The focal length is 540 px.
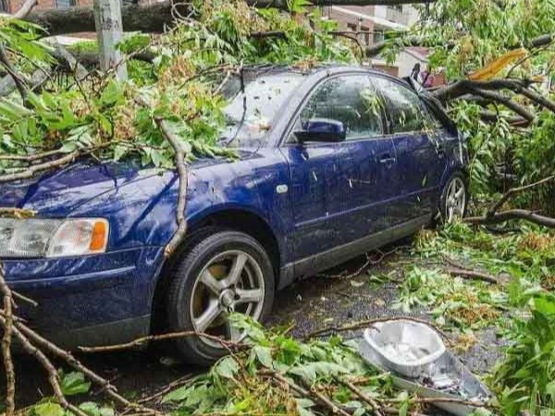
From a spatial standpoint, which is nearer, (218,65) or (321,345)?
(321,345)

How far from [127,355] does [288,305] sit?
3.83ft

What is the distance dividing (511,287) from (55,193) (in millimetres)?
1938

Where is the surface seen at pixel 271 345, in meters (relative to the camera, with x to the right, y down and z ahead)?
(-0.03, 0.60, 2.34)

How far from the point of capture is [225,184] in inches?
109

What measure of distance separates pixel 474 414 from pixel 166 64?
10.5ft

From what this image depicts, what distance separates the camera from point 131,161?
270 cm

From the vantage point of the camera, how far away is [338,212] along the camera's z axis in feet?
11.5

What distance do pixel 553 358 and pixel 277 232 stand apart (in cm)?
159

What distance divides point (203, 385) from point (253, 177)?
1.13 metres

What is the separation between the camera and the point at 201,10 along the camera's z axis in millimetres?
4729

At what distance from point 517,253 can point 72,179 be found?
3598 millimetres

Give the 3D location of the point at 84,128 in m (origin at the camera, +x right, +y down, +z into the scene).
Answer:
(-0.98, -0.40, 2.72)

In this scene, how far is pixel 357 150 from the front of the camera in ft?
12.1

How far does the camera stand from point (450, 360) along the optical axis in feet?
8.30

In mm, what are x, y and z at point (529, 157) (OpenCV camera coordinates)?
(2428, -486, 5213)

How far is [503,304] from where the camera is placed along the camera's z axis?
11.5 feet

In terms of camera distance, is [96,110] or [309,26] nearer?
[96,110]

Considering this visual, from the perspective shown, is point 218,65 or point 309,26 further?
point 309,26

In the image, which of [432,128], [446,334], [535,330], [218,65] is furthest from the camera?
[432,128]

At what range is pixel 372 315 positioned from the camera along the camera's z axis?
3.49 metres

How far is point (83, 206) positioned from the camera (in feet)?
7.60

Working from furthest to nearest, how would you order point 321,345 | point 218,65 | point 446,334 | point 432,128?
point 432,128 → point 218,65 → point 446,334 → point 321,345
